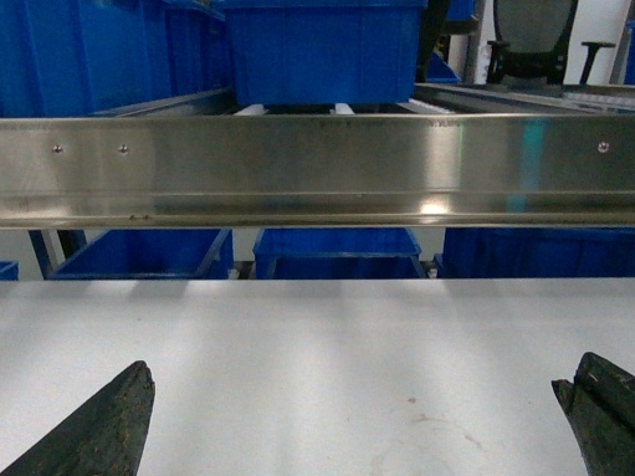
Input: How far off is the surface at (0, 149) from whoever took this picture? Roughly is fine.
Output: Around 43 cm.
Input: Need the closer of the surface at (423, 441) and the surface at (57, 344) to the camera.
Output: The surface at (423, 441).
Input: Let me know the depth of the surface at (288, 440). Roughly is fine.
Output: Around 34 cm.
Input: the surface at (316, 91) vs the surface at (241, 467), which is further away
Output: The surface at (316, 91).
